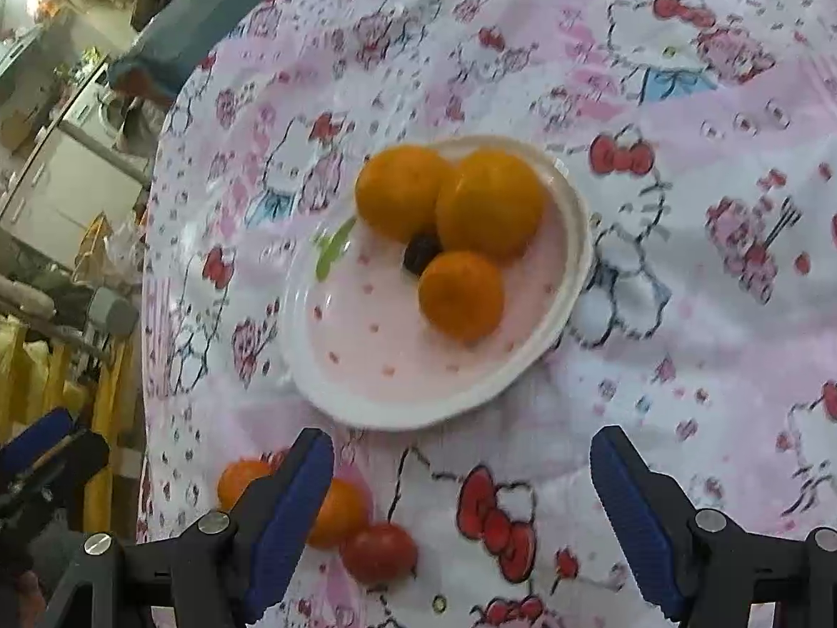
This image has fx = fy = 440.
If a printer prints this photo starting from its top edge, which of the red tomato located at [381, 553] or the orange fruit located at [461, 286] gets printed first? the orange fruit
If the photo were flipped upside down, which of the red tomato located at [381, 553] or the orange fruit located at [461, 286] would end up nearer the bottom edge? the orange fruit
